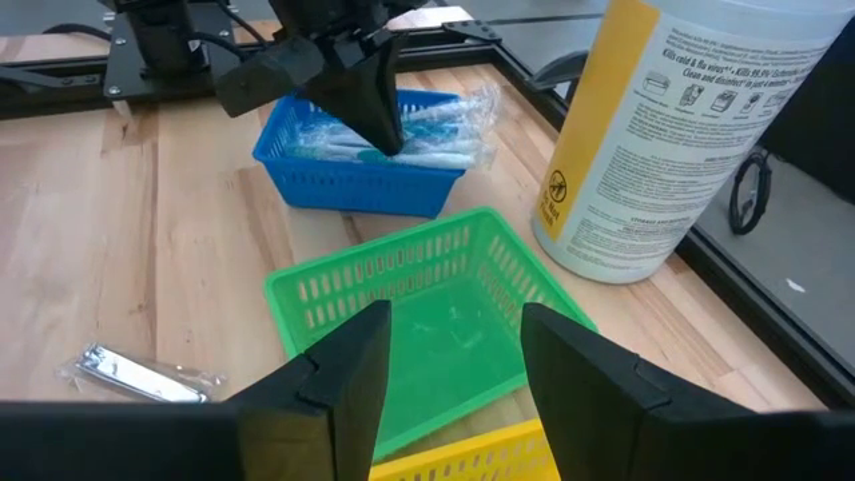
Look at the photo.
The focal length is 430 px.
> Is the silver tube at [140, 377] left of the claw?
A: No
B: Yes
B: Yes
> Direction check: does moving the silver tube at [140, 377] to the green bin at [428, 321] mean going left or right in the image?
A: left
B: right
B: right
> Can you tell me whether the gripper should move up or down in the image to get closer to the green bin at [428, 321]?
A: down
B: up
A: down
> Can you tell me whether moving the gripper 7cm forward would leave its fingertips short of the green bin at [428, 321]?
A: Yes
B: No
A: Yes
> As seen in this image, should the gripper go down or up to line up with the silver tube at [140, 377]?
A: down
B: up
A: down
